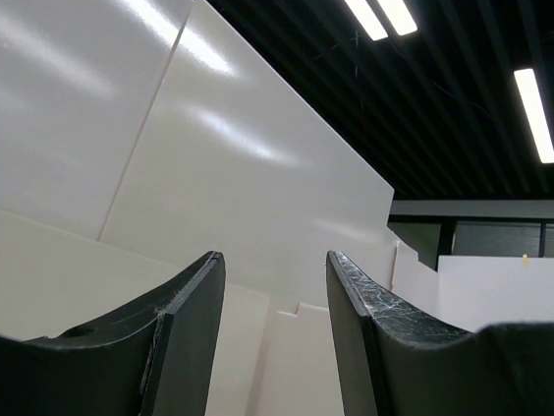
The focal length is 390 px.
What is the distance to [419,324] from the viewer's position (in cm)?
7.5

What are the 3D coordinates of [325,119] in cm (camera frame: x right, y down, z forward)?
(38.8, -70.3, 306.4)

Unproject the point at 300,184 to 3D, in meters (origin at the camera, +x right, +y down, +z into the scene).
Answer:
(0.076, -0.077, 1.264)

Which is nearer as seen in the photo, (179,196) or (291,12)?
(179,196)

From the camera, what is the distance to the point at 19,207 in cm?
68.0

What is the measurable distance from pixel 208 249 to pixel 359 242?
2.527 feet

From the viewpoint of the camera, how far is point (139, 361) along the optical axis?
6.6 centimetres

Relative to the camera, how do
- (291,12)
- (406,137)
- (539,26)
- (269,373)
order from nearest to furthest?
(269,373), (539,26), (291,12), (406,137)

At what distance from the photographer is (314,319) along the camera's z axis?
3.416 feet

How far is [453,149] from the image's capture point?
3.200 m

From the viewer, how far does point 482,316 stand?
194.9 centimetres

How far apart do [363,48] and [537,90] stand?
3.450 feet

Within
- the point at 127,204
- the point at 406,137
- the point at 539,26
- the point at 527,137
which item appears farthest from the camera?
the point at 406,137

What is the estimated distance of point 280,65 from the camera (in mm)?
2604

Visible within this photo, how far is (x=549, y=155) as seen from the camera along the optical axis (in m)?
2.770

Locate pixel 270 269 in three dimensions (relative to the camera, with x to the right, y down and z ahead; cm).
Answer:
(-1.9, 18.7, 115.8)

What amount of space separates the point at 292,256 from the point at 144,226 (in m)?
0.520

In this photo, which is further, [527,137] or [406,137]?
[406,137]

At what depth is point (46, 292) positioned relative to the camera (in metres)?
0.702

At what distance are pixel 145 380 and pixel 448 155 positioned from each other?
3.551 meters

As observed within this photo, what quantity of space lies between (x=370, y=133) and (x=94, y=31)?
2687 millimetres

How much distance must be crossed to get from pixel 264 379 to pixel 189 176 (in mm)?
603

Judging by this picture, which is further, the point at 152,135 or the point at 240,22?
the point at 240,22
